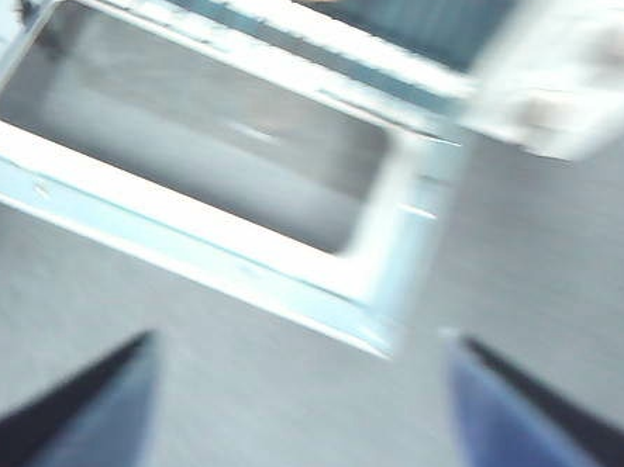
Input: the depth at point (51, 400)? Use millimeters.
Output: 89
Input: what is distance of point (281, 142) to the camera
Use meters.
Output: 0.417
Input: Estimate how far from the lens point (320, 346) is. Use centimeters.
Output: 39.2
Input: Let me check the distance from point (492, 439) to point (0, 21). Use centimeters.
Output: 42.0
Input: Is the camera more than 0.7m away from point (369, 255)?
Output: No.
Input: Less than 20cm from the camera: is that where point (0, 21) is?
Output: No.
